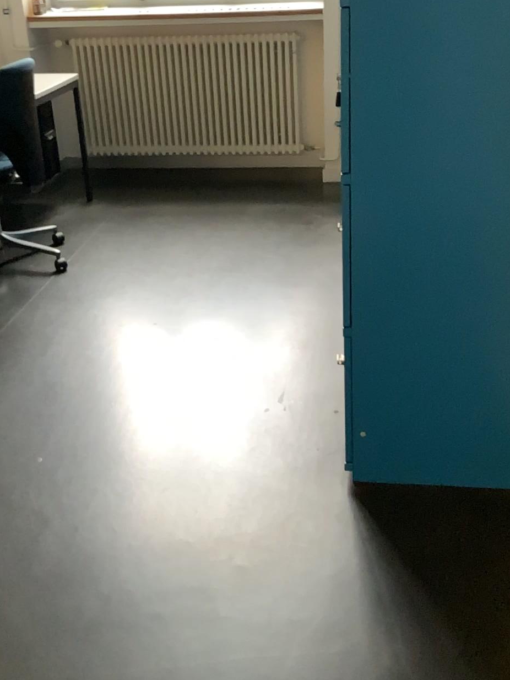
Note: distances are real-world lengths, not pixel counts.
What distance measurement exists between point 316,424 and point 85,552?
2.84ft

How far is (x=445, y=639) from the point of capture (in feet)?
6.54

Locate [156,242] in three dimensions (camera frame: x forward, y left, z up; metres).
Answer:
(4.39, 0.49, 0.49)

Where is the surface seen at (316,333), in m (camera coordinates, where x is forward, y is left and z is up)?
(3.43, -0.24, 0.03)

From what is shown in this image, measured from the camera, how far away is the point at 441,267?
221 centimetres

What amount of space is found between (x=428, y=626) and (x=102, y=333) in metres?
1.88

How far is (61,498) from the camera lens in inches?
99.5

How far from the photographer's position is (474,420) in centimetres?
240

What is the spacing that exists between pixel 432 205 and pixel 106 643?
126 centimetres

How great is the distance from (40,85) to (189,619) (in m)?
3.24

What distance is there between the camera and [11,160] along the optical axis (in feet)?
15.1

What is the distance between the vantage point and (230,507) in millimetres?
2462

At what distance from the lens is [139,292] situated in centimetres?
384

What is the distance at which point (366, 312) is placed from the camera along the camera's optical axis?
2286 millimetres

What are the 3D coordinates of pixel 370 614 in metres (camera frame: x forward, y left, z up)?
(2.07, -0.26, -0.62)

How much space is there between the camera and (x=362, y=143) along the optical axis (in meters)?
2.09

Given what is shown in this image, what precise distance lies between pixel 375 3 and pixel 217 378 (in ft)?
5.06
